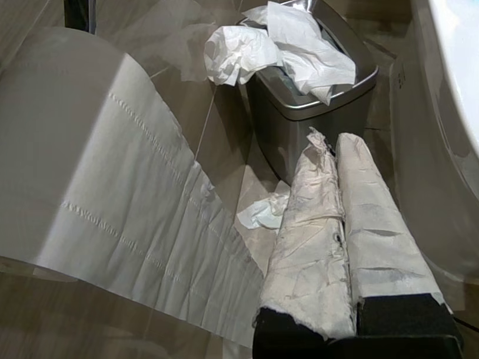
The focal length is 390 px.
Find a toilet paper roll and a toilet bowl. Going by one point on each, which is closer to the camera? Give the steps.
Toilet paper roll: pixel (37, 148), depth ≈ 14.9 cm
Toilet bowl: pixel (449, 70), depth ≈ 43.1 cm
Compare the depths: 14.9 < 43.1
Closer: toilet paper roll
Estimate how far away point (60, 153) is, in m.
0.153
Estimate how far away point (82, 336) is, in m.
0.302
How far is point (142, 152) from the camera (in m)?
0.196
